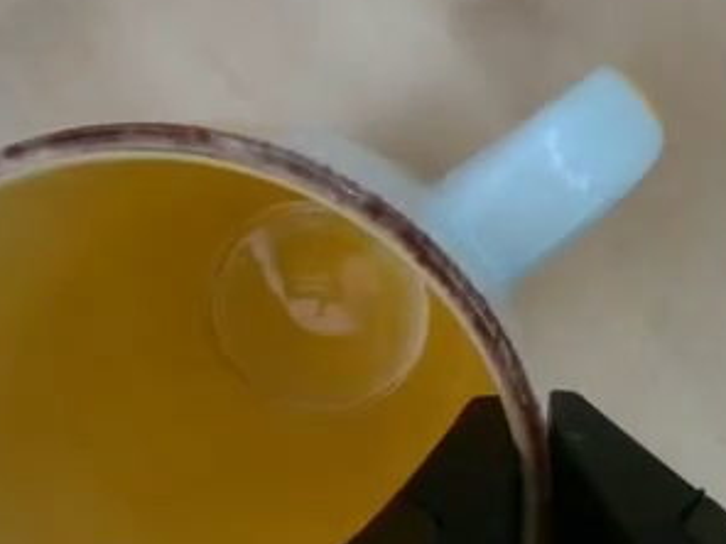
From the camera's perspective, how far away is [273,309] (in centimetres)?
16.0

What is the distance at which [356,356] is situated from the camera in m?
0.160

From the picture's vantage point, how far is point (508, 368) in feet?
0.273

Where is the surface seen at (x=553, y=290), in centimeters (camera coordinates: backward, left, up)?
(-17.6, -4.3, -0.4)

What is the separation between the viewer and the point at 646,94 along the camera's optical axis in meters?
0.159

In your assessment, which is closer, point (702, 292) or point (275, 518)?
point (275, 518)

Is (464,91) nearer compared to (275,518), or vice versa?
(275,518)

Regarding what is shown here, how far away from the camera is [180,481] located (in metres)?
0.142

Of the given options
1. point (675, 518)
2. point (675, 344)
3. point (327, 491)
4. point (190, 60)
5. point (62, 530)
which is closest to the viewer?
point (675, 518)

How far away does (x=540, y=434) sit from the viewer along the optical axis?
0.087 metres

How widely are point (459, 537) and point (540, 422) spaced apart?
0.028 meters

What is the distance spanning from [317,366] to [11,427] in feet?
0.187

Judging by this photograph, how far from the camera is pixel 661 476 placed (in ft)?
0.241

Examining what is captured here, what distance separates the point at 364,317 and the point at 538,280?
0.044 meters

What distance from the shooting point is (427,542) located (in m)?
0.064

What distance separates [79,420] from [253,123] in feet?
0.280

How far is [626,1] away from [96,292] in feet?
0.375

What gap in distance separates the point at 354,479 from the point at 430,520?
0.082 metres

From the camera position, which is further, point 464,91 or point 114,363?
point 464,91

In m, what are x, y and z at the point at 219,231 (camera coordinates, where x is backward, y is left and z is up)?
(-0.151, 0.026, 0.007)

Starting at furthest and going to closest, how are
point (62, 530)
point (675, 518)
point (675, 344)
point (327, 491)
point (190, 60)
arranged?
point (190, 60) → point (675, 344) → point (327, 491) → point (62, 530) → point (675, 518)

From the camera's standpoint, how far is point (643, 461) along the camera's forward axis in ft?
0.253

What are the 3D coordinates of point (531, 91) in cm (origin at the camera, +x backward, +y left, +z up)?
(-16.7, -3.6, 3.8)
